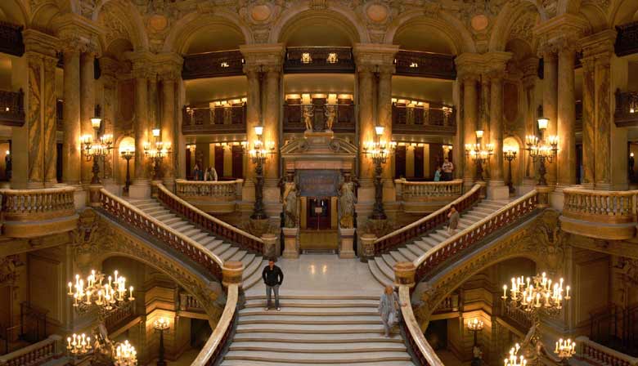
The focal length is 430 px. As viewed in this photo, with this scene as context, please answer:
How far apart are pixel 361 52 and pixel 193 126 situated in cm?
895

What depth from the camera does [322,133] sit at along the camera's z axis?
1747 cm

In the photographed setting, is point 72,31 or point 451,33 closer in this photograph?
point 72,31

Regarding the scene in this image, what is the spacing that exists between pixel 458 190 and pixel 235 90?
13.3m

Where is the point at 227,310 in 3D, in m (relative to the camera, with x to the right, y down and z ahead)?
(-2.40, 3.36, 11.30)

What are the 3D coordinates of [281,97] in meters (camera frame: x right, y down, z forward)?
(-1.80, -4.13, 20.77)

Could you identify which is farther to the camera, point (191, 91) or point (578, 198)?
point (191, 91)

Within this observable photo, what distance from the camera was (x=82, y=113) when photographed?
51.9 ft

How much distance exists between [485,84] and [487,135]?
239cm

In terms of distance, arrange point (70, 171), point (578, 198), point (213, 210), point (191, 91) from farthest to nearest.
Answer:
1. point (191, 91)
2. point (213, 210)
3. point (70, 171)
4. point (578, 198)

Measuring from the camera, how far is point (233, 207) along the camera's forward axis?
19531 millimetres

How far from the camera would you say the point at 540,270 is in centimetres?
1505

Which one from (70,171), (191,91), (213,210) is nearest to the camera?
(70,171)

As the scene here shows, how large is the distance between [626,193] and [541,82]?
11514 mm

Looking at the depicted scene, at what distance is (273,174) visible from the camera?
1997 cm

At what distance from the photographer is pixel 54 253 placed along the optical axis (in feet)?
48.6

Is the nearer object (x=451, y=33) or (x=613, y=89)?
(x=613, y=89)

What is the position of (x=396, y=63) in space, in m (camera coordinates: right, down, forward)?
(3.80, -5.90, 21.16)

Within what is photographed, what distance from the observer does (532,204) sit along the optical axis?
48.7 feet

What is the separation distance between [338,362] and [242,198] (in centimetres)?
1115

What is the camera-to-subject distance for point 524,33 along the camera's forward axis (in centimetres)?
2027

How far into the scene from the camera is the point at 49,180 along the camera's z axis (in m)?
15.4

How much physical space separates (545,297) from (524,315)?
856 centimetres
